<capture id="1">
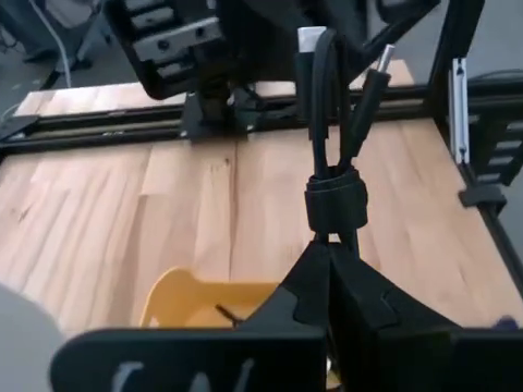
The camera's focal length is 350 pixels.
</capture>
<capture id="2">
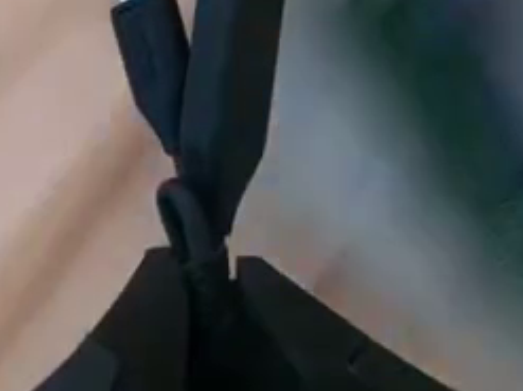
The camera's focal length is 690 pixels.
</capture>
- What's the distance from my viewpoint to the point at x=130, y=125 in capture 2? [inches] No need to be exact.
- 10 inches.
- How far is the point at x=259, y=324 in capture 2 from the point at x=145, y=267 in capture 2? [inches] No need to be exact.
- 1 inch.
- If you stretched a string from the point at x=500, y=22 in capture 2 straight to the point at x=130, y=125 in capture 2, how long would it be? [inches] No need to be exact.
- 6 inches.
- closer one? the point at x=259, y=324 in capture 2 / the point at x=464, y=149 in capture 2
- The point at x=259, y=324 in capture 2.
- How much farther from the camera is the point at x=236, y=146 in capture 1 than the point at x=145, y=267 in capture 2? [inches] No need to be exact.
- 19 inches.
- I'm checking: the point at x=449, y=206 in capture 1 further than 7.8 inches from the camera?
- Yes.
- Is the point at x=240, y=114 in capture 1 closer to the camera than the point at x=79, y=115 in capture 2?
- No.
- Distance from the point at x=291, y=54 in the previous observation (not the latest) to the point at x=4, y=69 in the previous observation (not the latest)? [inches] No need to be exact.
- 121 inches.
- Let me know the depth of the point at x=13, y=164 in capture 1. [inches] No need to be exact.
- 24 inches.
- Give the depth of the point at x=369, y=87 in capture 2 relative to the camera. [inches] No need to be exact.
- 10 inches.
